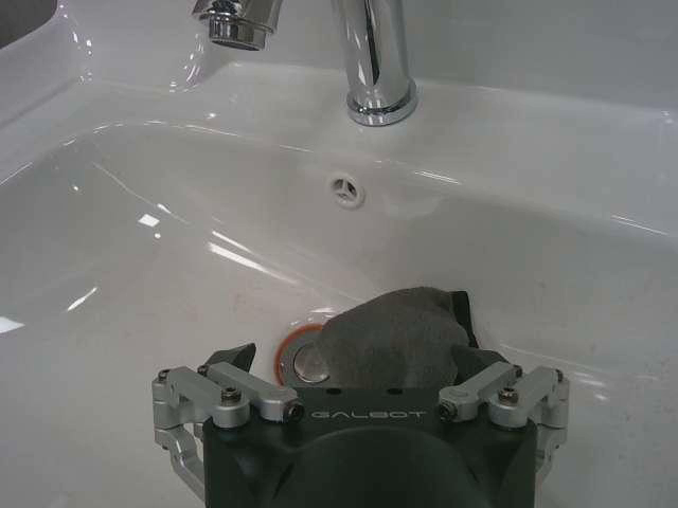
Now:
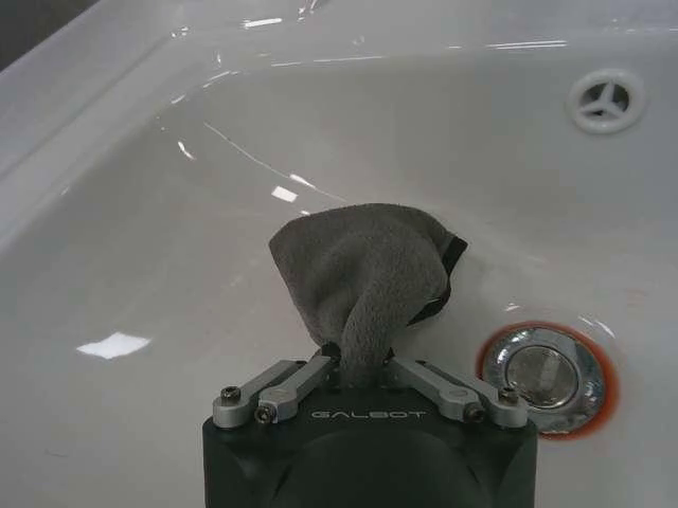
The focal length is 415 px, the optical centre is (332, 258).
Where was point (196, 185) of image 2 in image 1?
[81, 210]
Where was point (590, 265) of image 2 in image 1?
[354, 292]
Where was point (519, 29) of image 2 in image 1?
[302, 134]
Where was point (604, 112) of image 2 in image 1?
[346, 195]
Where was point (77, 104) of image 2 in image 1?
out of view
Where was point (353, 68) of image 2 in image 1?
[202, 139]
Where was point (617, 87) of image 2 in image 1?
[348, 183]
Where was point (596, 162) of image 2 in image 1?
[348, 226]
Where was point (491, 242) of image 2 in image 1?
[297, 272]
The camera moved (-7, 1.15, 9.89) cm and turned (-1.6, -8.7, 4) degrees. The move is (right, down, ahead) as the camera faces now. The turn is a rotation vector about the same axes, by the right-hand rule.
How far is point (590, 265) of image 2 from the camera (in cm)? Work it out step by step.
In image 1: (354, 292)
Lens distortion: small
Without the rotation = (354, 292) rotated by (1.6, 8.7, -4) degrees = (420, 277)
Disparity in x = 420 - 590 = -170 px
Pixels from centre = 420 - 332 = 88 px
Depth = (focal length * move right - pixels from centre * move ahead) / disparity = (415 * (-7) - 88 * 9.89) / (-170) = (-2905 - 870.32) / (-170) = -3775.32 / (-170) = 22.2 cm
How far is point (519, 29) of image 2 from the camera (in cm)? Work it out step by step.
In image 1: (302, 134)
Lens distortion: small
Without the rotation = (302, 134) rotated by (1.6, 8.7, -4) degrees = (356, 122)
Disparity in x = 356 - 519 = -163 px
Pixels from centre = 356 - 332 = 24 px
Depth = (focal length * move right - pixels from centre * move ahead) / disparity = (415 * (-7) - 24 * 9.89) / (-163) = (-2905 - 237.36) / (-163) = -3142.36 / (-163) = 19.3 cm
